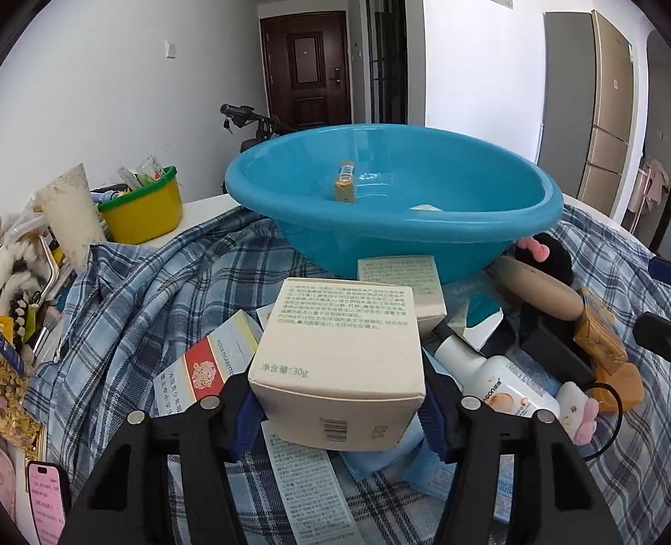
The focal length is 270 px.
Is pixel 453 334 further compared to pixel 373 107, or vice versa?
pixel 373 107

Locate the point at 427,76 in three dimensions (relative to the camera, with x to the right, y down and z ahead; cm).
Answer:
(50.3, -109.6, 113.9)

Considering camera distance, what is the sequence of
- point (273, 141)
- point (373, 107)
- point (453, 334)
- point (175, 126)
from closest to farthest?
point (453, 334) < point (273, 141) < point (175, 126) < point (373, 107)

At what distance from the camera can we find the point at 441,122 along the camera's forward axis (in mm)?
1319

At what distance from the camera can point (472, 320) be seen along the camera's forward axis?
0.152 metres

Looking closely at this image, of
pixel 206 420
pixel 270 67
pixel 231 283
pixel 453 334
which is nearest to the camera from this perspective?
pixel 206 420

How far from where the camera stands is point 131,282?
186mm

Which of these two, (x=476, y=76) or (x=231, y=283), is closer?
(x=231, y=283)

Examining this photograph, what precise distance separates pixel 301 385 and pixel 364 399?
0.020 meters

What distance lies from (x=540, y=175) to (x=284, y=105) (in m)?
4.100

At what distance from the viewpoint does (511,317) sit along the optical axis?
17.2 cm

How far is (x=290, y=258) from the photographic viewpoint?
27.7 cm

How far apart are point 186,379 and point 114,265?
0.781ft

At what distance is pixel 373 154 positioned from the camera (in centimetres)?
39.2

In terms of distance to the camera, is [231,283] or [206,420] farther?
[231,283]

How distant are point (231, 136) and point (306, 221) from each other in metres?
2.087

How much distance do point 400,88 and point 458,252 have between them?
2324mm

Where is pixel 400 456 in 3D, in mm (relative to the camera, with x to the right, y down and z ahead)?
(32, 92, 110)

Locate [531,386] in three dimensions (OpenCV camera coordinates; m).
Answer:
(0.109, 0.062, 0.110)

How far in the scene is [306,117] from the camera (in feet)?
11.701

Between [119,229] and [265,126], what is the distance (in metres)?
0.799

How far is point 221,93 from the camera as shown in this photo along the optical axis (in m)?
1.491

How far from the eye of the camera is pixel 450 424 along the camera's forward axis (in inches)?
2.58
